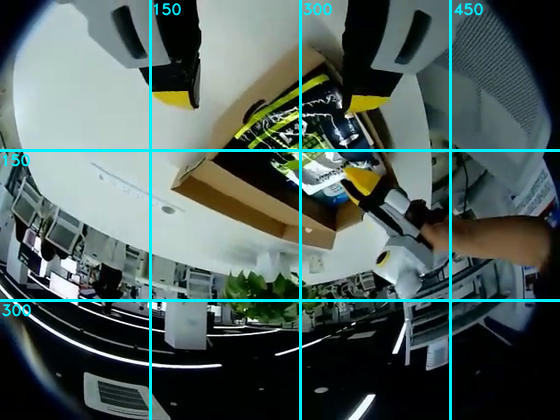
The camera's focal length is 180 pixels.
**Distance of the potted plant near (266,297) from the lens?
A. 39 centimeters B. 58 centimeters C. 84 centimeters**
B

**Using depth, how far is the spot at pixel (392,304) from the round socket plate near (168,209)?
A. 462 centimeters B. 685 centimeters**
B

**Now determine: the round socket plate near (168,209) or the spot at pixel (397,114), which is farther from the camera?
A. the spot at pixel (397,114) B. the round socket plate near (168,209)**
B

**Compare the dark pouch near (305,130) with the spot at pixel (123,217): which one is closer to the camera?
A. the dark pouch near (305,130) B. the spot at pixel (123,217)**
A

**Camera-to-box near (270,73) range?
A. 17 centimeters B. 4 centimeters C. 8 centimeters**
A

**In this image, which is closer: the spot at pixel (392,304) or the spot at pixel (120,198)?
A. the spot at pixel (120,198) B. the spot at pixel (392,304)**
A

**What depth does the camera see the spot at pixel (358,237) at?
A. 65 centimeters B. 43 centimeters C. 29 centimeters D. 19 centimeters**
A

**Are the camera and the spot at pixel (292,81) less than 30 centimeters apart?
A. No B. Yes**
B

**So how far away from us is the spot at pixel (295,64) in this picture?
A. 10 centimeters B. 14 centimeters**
B

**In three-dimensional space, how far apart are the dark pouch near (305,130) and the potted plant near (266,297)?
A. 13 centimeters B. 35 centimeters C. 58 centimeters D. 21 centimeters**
C

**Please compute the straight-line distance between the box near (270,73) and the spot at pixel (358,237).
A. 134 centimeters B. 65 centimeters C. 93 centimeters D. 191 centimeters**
B

